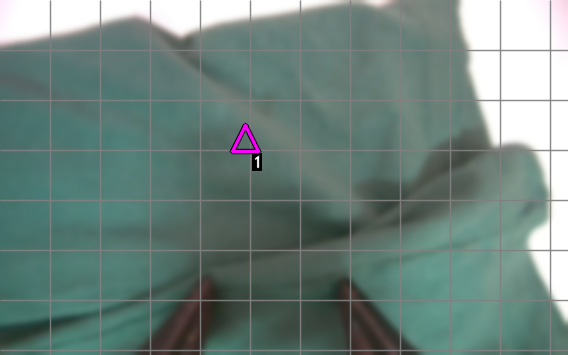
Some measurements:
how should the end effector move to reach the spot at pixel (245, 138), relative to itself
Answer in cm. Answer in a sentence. Move the gripper 1.2 cm to the left, 5.9 cm up and 3.3 cm forward.
